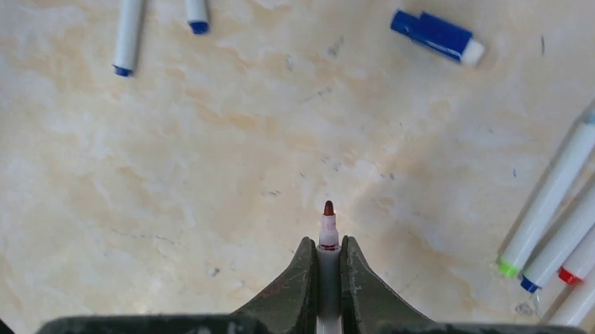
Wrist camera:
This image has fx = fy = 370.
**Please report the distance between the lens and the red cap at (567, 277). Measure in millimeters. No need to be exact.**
159 mm.

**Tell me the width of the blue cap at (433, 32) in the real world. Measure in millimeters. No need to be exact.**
12 mm.

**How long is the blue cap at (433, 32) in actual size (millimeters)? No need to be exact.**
34 mm.

